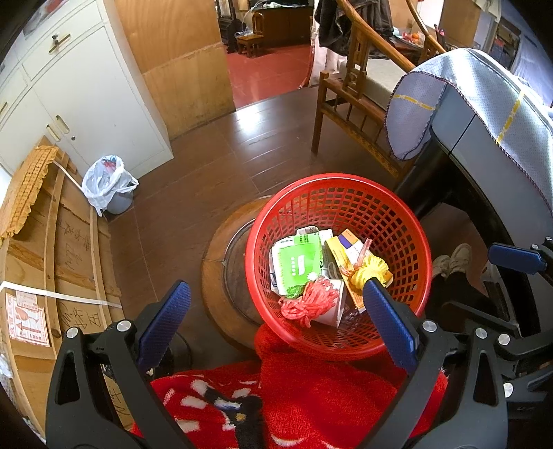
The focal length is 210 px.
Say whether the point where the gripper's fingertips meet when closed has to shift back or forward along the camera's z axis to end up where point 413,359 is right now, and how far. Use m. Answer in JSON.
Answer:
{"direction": "back", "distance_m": 0.078}

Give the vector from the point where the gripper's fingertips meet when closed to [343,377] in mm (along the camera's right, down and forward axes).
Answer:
(62, 111, 20)

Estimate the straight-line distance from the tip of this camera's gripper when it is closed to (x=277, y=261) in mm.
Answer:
110

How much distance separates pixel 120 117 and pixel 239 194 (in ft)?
2.263

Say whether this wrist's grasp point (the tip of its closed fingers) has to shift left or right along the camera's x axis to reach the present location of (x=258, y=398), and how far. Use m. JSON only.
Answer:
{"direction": "left", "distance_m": 0.024}

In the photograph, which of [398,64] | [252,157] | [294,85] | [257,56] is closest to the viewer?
[398,64]

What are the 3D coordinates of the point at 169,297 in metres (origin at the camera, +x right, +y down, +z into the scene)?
(-0.050, 0.036, 0.086)

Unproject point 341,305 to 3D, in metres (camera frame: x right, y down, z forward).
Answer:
(0.086, 0.113, 0.258)

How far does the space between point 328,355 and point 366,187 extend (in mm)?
196

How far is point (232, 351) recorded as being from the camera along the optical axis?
644 mm

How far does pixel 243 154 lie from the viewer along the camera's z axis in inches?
41.74

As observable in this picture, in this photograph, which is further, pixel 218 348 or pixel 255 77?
pixel 255 77

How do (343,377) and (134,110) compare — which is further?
(134,110)

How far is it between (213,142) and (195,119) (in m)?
0.367

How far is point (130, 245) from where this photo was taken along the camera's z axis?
815 mm

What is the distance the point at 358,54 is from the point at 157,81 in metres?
1.112

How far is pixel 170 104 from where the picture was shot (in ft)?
3.574

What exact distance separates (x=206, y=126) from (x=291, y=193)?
4.009 ft

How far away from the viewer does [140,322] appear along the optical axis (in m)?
0.066

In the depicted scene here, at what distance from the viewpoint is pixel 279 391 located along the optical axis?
0.462 feet

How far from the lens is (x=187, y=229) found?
2.786 ft

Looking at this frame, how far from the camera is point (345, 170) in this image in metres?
0.985

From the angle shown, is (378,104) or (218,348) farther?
(218,348)

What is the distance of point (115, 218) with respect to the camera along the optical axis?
881 millimetres

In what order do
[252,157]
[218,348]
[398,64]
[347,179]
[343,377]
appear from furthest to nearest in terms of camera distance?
[252,157], [218,348], [398,64], [347,179], [343,377]

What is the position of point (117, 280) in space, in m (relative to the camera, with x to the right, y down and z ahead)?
(-0.725, 0.270, 0.737)

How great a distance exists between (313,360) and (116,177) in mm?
969
